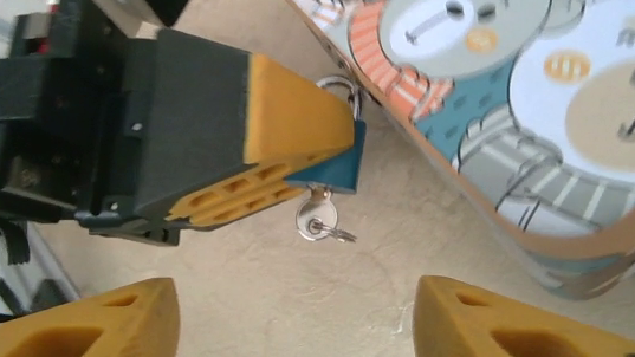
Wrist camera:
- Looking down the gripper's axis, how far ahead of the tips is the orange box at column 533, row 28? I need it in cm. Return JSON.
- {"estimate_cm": 5.1}
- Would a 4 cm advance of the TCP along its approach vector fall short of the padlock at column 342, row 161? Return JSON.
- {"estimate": true}
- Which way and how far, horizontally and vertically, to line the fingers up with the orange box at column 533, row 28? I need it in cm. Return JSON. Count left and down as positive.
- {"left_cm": -6.1, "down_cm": -4.2}
